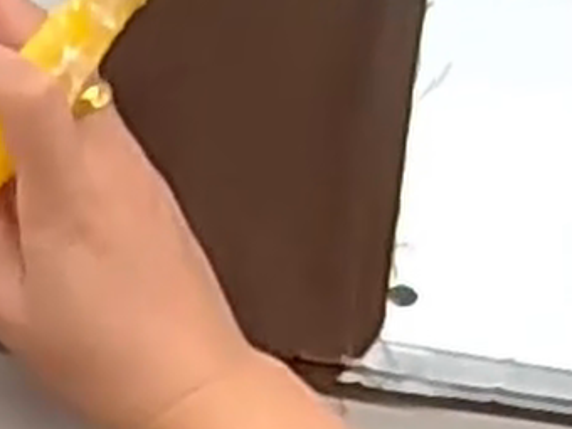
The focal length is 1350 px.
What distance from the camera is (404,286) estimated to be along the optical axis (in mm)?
450

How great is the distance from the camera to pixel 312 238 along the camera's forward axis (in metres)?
0.44

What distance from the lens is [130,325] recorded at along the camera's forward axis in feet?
1.23

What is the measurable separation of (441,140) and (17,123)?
0.16 metres

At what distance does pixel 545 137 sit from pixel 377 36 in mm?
65

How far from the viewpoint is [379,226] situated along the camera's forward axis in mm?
448

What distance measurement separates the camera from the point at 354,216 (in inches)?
17.61

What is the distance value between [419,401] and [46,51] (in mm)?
177

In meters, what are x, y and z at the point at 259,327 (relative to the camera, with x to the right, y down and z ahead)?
(-0.009, 0.036, 0.440)

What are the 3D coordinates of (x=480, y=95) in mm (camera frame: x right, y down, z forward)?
(63, -39, 456)

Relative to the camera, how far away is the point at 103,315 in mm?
372

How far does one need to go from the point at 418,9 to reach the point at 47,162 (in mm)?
156

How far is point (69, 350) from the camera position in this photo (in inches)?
14.75

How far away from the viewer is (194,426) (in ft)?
1.23

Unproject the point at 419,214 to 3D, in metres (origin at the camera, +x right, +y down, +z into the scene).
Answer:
(0.042, 0.000, 0.450)

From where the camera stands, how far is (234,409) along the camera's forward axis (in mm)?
377

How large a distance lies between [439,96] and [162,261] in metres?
0.12
